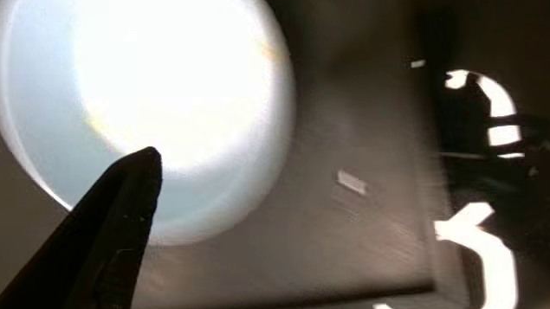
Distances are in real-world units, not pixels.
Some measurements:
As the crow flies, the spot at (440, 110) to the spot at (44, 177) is 173 mm.
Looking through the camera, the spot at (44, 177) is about 246 mm away.
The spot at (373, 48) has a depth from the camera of 238 mm.
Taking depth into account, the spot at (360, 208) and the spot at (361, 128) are 36 mm apart.
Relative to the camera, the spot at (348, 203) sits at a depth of 248 mm.
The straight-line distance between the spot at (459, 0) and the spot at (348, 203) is 97 mm.
